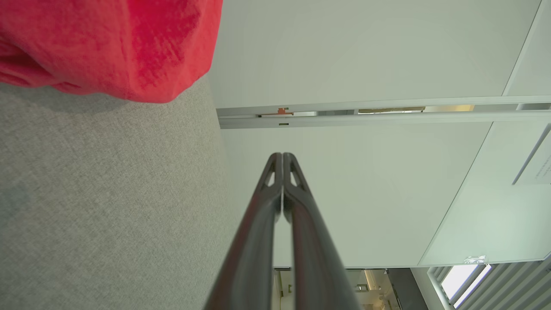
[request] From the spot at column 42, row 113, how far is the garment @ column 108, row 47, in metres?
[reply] roughly 0.064 metres
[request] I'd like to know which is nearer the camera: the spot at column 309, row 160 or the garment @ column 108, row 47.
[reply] The garment @ column 108, row 47 is closer to the camera.
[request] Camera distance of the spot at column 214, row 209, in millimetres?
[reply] Maybe 373 millimetres.
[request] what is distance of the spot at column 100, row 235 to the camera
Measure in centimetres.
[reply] Somewhere near 15.3 centimetres.
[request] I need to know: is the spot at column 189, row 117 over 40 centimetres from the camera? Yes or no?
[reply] no
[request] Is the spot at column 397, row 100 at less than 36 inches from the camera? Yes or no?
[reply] yes
